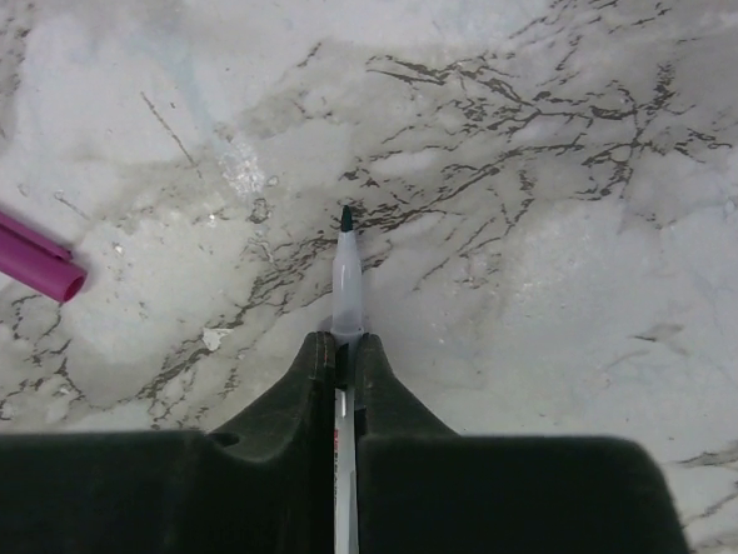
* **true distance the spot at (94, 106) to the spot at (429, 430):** 12.6 cm
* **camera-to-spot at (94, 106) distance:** 13.5 cm
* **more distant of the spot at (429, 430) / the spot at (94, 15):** the spot at (94, 15)
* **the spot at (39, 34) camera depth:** 13.0 cm
